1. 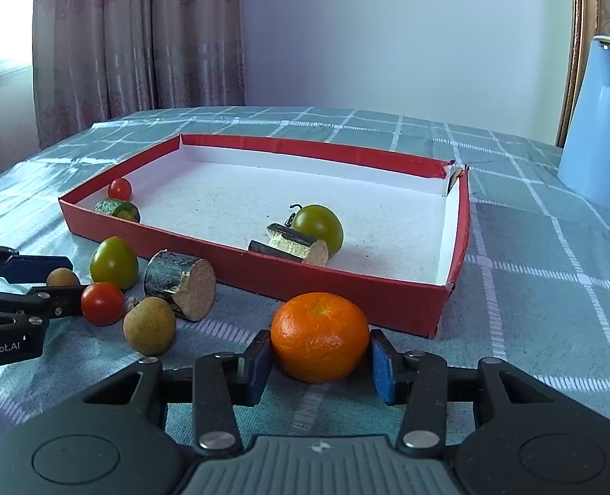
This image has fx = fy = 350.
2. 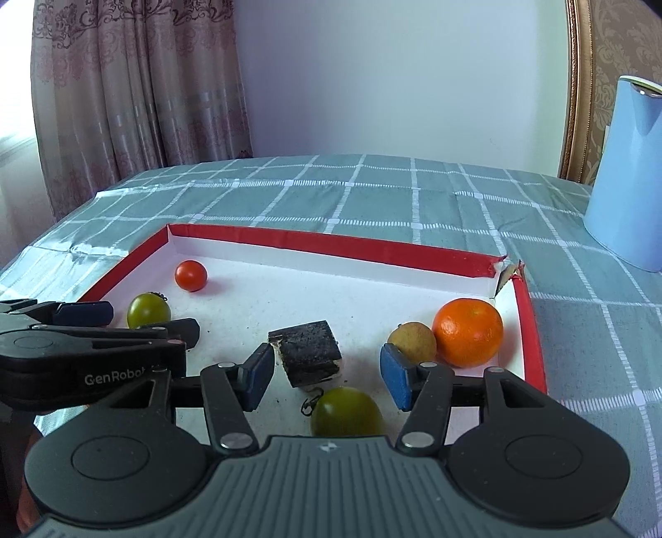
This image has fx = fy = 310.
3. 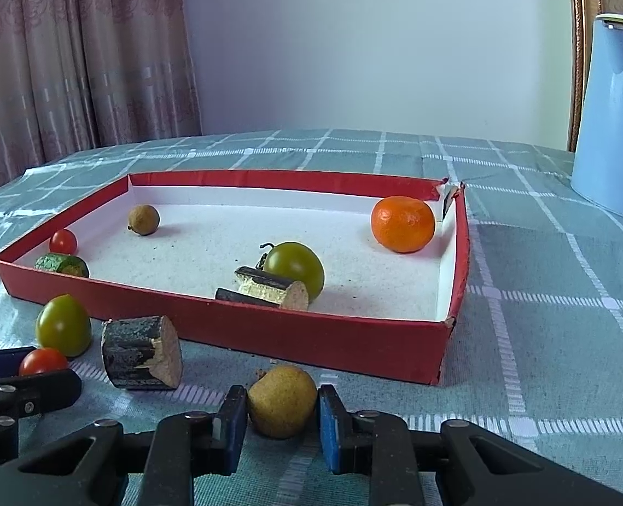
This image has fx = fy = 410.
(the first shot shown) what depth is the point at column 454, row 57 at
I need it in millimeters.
Approx. 904 mm.
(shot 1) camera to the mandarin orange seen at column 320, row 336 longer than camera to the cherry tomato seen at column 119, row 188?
No.
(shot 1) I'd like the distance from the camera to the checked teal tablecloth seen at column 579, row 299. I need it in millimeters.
Approx. 187 mm.
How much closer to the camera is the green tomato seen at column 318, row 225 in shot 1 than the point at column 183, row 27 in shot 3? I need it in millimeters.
1045 mm.
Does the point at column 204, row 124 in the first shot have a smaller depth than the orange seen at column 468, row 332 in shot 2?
No.
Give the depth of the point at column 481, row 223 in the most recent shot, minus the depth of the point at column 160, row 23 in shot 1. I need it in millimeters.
-587 mm.
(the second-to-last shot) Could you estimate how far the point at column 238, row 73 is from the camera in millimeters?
Approx. 1071 mm.
